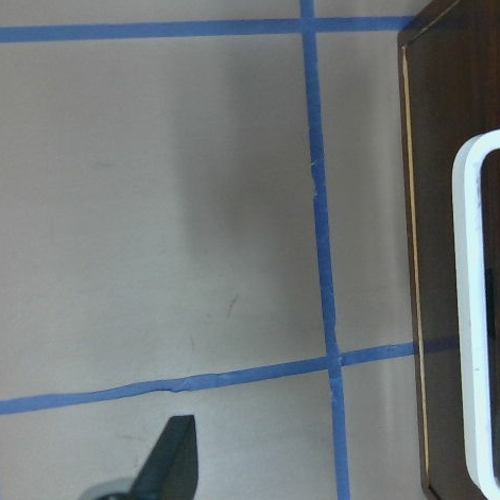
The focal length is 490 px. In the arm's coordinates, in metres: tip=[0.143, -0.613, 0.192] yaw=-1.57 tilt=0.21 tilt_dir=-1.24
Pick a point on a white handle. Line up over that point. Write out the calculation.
White handle: pixel (466, 178)
Going straight down, the gripper lands at: (271, 315)
Offset right in the image ~ 0.064 m
Offset up in the image ~ 0.082 m
Image right, in the arm's axes = (cos(yaw), sin(yaw)) = (cos(-1.57), sin(-1.57)) = (0.001, -1.000)
Image up, in the arm's axes = (-sin(yaw), cos(yaw)) = (1.000, 0.001)
Move = offset right * image right + offset up * image up = 0.064 * (0.001, -1.000) + 0.082 * (1.000, 0.001) = (0.082, -0.064) m
New position = tip + move = (0.143, -0.613) + (0.082, -0.064) = (0.225, -0.677) m
Length of the move = sqrt(0.082**2 + (-0.064)**2) = 0.104 m
Lined up before moving (within 0.02 m)? 0.104 >= 0.02, so no
